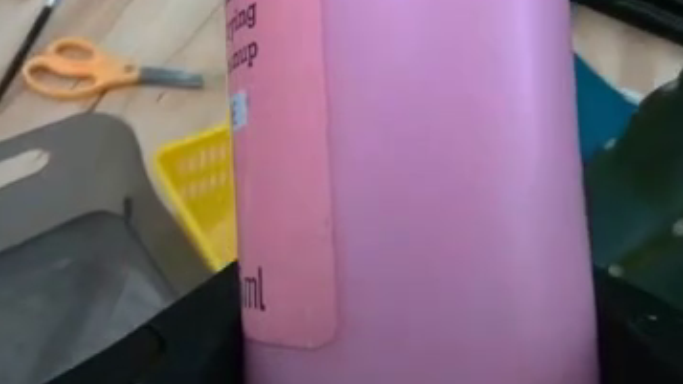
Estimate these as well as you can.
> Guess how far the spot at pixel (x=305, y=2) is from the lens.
Close to 0.071 metres.
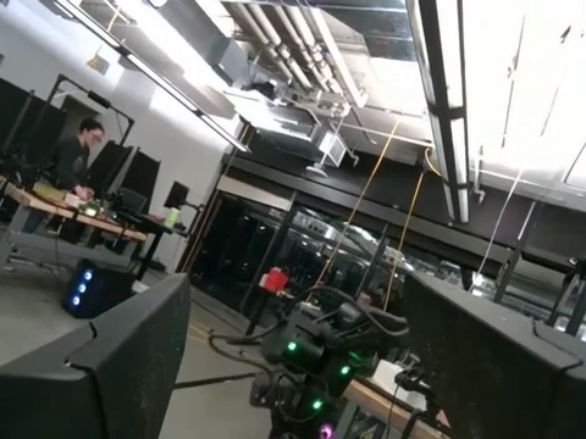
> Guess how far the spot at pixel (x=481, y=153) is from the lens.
Close to 4.505 metres.
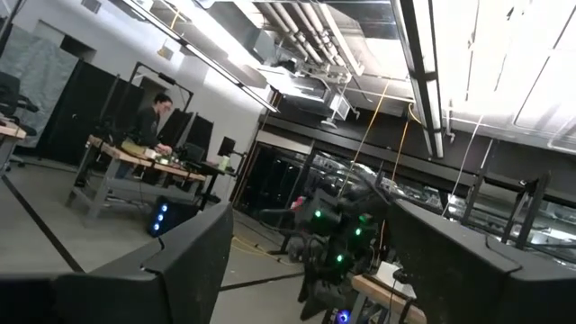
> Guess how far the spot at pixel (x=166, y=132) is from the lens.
Close to 4.260 metres.
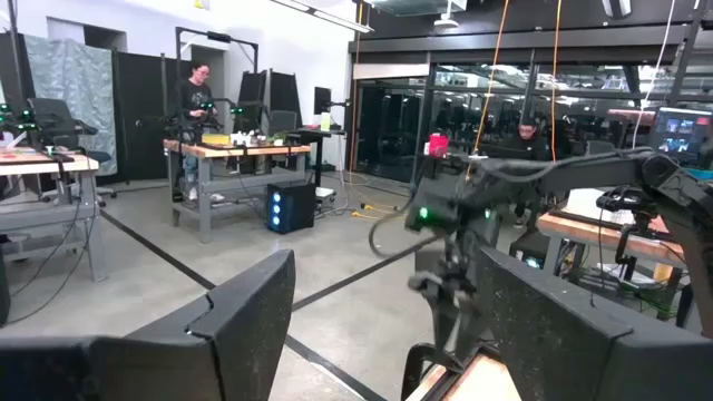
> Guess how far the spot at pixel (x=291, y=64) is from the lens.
Close to 5.384 metres.
